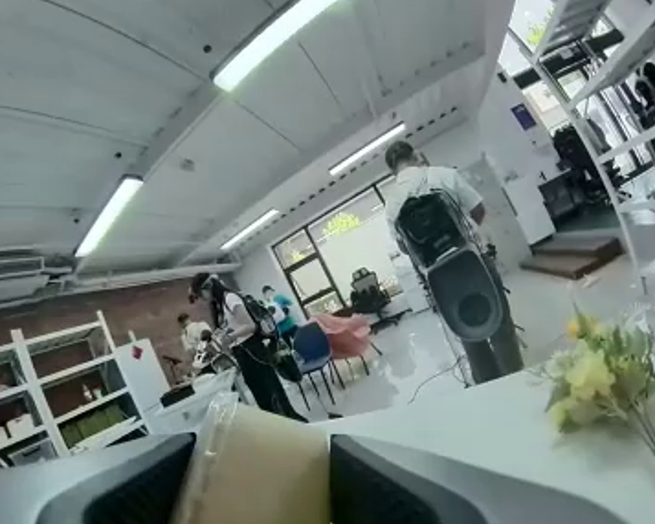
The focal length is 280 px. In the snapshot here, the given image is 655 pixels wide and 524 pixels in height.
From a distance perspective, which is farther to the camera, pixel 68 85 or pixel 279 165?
pixel 279 165

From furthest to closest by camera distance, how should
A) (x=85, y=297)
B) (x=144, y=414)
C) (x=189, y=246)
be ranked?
(x=189, y=246)
(x=85, y=297)
(x=144, y=414)

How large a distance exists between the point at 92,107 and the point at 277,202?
3.42 m

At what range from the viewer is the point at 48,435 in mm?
1492

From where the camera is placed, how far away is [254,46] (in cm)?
150.1

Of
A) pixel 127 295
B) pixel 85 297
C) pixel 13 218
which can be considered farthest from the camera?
pixel 127 295

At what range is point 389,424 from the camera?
513 millimetres

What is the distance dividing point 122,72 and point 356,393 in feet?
11.14

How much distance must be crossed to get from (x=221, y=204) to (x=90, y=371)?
3044 mm

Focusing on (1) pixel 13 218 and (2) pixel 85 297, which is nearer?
(1) pixel 13 218

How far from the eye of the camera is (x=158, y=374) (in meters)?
2.95

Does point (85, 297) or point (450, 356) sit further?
point (85, 297)

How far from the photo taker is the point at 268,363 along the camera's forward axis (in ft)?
6.73

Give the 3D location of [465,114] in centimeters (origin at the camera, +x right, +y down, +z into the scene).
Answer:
(245.9, -258.9, 465.1)

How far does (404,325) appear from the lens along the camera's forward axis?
444.4 centimetres

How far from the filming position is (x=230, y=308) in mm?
2048

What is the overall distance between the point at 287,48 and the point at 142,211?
2.43m

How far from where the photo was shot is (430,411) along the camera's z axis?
0.50 metres

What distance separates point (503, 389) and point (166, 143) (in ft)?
8.74

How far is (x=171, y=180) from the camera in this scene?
9.231ft

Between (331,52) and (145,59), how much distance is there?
1.64 meters

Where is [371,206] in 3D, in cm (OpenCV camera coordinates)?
(78.1, -98.4, 500.7)

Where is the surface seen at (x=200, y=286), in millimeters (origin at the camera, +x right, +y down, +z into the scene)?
(-1018, 185, 2087)
